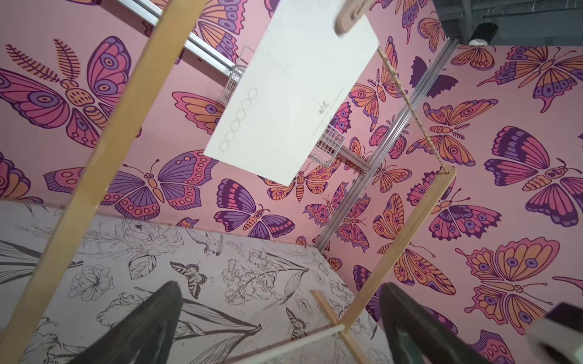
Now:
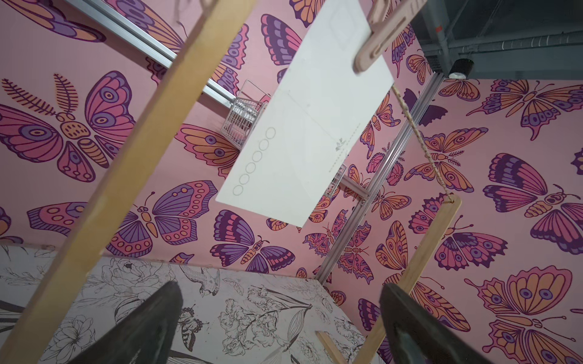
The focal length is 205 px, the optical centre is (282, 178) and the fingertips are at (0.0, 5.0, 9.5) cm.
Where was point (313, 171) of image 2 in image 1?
[296, 132]
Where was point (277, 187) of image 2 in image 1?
[262, 148]
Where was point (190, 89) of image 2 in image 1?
[172, 46]
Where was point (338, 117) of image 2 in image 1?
[320, 81]
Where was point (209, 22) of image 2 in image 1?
out of view
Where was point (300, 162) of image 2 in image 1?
[283, 125]
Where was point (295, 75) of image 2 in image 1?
[274, 36]
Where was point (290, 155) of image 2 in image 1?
[273, 117]
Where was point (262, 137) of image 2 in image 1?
[244, 97]
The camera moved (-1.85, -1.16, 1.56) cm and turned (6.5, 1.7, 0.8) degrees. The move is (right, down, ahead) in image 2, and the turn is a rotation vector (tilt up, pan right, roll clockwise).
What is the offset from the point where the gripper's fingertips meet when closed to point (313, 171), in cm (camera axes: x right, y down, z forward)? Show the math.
Same point in image 1: (296, 132)
Lens distortion: small
Without the rotation = (296, 132) rotated by (-6.5, -1.7, -0.8) degrees = (289, 156)
Disparity in x = 289 - 313 = -24 px
Pixels from centre = 289 - 282 = 7 px
Depth = (focal length × move right - pixels from centre × move ahead) / disparity = (205 × (-1.85) - 7 × 1.56) / (-24) = (-379.25 - 10.92) / (-24) = -390.17 / (-24) = 16.3 cm
Right of the camera = (x - centre x) × depth / focal length = (313 - 282) × 16.3 / 205 = 2.5 cm
Down from the camera = (y - centre y) × depth / focal length = (171 - 178) × 16.3 / 205 = -0.6 cm
Offset = (right, down, depth) - fingertips = (2.5, -0.6, 16.3) - (0.0, 5.0, 9.5) = (2.5, -5.6, 6.8) cm
Is that point where the fingertips would close? no
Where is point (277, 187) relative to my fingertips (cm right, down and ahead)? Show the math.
Same point in image 1: (262, 148)
Lens distortion: small
Without the rotation = (262, 148) rotated by (-6.5, -1.7, -0.8) degrees = (256, 172)
Disparity in x = 256 - 277 = -21 px
Pixels from centre = 256 - 282 = -26 px
Depth = (focal length × move right - pixels from centre × move ahead) / disparity = (205 × (-1.85) - (-26) × 1.56) / (-21) = (-379.25 - (-40.56)) / (-21) = -338.69 / (-21) = 16.1 cm
Right of the camera = (x - centre x) × depth / focal length = (277 - 282) × 16.1 / 205 = -0.4 cm
Down from the camera = (y - centre y) × depth / focal length = (187 - 178) × 16.1 / 205 = 0.7 cm
Offset = (right, down, depth) - fingertips = (-0.4, 0.7, 16.1) - (0.0, 5.0, 9.5) = (-0.4, -4.3, 6.6) cm
Is that point where the fingertips would close? no
